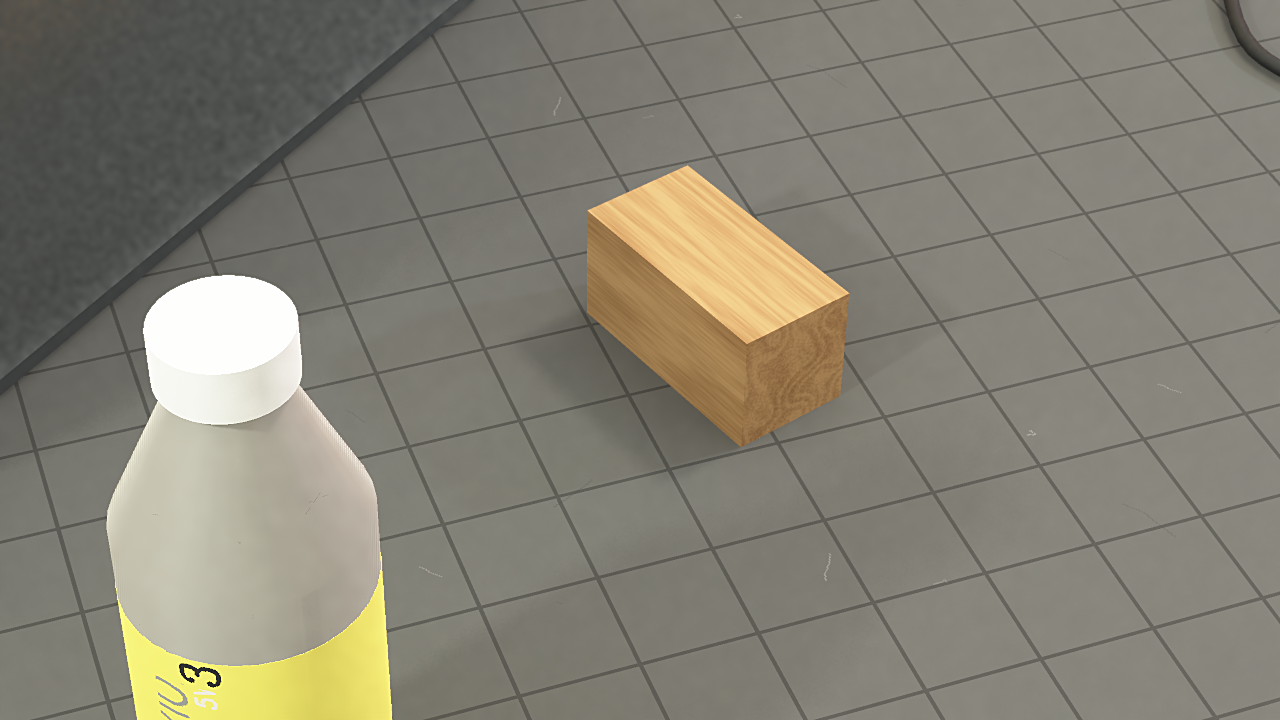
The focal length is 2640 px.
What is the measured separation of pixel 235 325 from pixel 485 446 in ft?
0.745

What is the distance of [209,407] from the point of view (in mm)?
512

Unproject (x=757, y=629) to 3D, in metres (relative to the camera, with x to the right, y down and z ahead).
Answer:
(0.031, 0.070, 0.689)

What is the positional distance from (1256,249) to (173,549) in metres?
0.406

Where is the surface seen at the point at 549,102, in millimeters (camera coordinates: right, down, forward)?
(-30, -84, 864)

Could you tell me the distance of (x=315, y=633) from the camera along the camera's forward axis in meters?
0.543

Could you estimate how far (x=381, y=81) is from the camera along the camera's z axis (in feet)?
2.859

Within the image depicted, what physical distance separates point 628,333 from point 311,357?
0.303ft

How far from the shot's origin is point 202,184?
31.17 inches

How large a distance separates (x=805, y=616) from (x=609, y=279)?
0.416ft

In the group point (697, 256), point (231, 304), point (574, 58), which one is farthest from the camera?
point (574, 58)

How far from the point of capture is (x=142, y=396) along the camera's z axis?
753mm

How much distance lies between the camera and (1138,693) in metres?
0.674

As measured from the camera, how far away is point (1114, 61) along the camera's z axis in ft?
2.910

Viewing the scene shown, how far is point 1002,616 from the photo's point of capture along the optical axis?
69.4cm

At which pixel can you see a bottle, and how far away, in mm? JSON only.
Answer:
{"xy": [245, 526], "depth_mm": 526}

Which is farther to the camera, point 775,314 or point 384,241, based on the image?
point 384,241

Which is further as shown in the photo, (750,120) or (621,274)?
(750,120)
